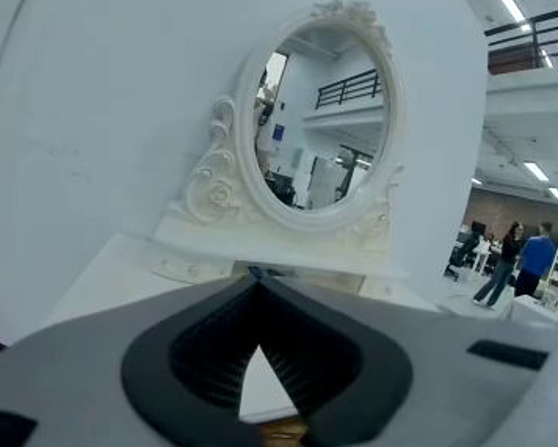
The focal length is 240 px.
### The spot at (477, 159) nearer to the lens than the spot at (148, 118)?
nope

### For the log: distance between the spot at (157, 39) and the spot at (475, 206) in cm? A rough figure will do.
They're about 712 cm apart.

### Find the depth of the spot at (77, 61). Report lengths in cm. A rough figure will do.
It's 39 cm away.

### For this photo, is the spot at (157, 39) or the spot at (475, 206) closer to the camera?
The spot at (157, 39).

